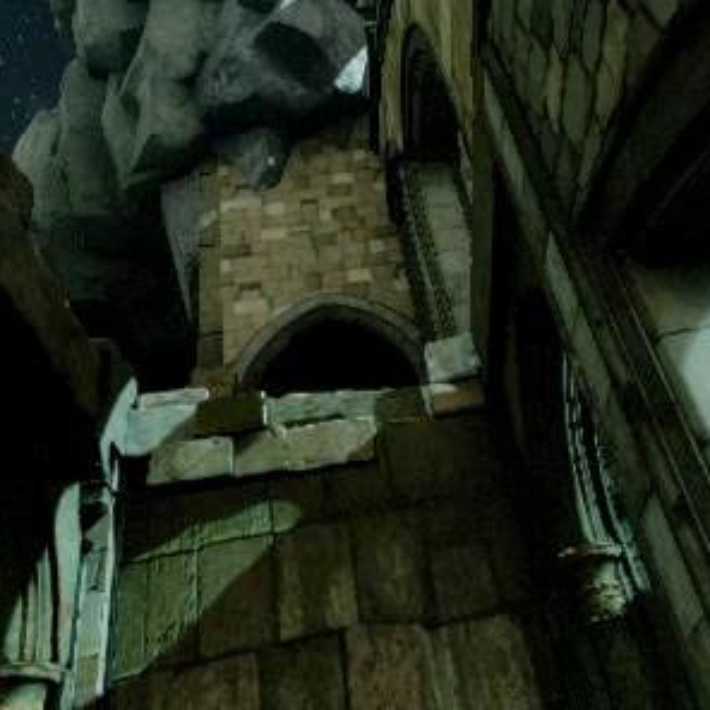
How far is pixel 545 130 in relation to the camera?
12.4ft

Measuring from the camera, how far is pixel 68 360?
6.44 metres

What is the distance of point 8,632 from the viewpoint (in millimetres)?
5638

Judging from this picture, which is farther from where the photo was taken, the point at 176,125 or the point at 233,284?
the point at 176,125

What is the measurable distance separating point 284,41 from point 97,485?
14.3 metres

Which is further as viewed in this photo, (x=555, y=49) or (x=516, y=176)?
(x=516, y=176)

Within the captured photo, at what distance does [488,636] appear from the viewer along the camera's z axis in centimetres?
579

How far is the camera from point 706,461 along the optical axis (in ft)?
8.56

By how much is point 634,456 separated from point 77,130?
72.0 feet

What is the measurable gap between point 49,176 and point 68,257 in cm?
398

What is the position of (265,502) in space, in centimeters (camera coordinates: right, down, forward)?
(-71, 126, 678)

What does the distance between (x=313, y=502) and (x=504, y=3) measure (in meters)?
4.25

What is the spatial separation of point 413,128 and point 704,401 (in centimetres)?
878

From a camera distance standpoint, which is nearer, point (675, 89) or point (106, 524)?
point (675, 89)

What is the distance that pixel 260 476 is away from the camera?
22.5ft

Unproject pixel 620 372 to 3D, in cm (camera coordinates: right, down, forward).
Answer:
(109, 7, 299)

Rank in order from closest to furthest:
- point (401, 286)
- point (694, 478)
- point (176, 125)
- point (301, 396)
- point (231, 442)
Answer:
point (694, 478) → point (231, 442) → point (301, 396) → point (401, 286) → point (176, 125)

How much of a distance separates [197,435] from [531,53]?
4.47 m

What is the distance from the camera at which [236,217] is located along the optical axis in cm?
1728

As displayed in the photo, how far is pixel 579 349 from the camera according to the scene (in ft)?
11.7

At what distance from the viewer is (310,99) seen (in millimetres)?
18584

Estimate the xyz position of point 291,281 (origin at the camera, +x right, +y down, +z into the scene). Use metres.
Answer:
(-1.14, -1.45, 15.89)

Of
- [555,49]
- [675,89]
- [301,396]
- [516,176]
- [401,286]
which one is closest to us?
[675,89]
